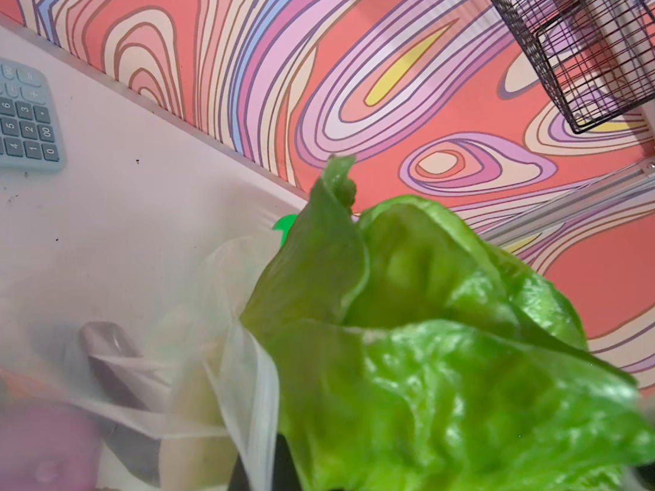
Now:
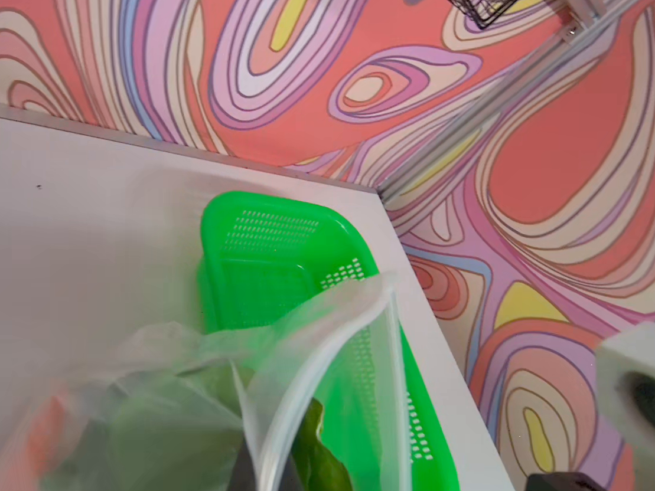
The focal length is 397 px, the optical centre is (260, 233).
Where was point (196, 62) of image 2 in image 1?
[295, 96]
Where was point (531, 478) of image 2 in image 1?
moved
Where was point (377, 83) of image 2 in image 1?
[451, 161]
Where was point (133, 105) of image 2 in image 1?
[229, 117]
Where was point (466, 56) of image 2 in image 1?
[543, 160]
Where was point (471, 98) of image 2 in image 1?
[537, 201]
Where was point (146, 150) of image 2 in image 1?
[229, 159]
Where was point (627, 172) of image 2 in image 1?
out of view
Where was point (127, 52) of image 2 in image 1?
[241, 71]
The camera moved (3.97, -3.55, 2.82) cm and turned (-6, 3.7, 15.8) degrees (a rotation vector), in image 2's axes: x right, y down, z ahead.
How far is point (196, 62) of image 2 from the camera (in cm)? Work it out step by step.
Match in image 1: (295, 96)
Lens distortion: small, but non-square pixels can throw off triangulation
Depth ≈ 52.9 cm
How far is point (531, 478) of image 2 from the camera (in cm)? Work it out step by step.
Match in image 1: it moved, so can't triangulate
Depth ≈ 16.8 cm
